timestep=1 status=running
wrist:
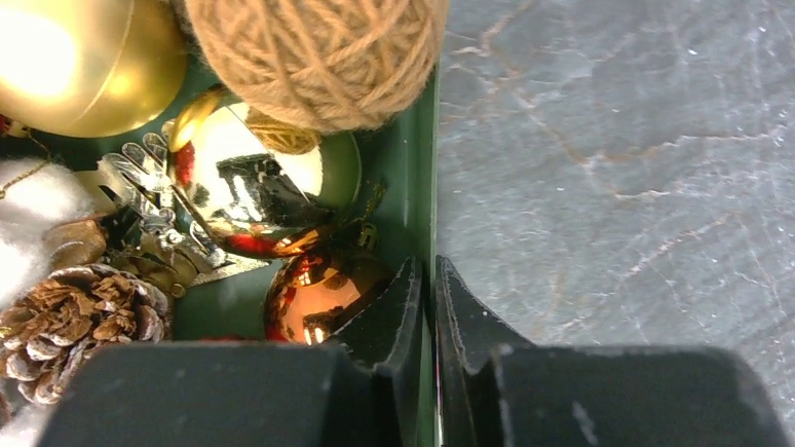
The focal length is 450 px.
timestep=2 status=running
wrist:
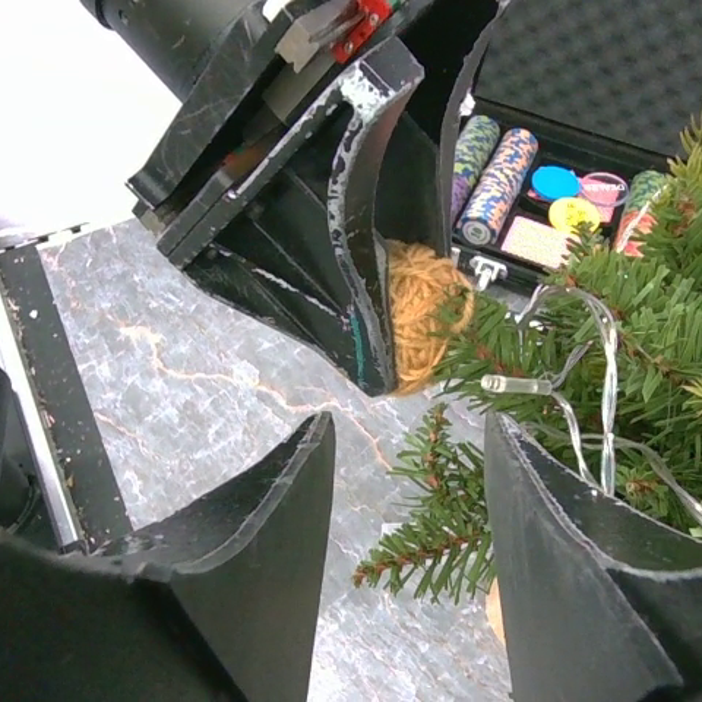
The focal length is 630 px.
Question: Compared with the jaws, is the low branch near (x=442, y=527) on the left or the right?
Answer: right

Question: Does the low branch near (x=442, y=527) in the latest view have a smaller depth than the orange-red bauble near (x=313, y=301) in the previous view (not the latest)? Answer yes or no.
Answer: no

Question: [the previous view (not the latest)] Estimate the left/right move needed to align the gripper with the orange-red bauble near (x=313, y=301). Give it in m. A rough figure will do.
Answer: 0.04 m left

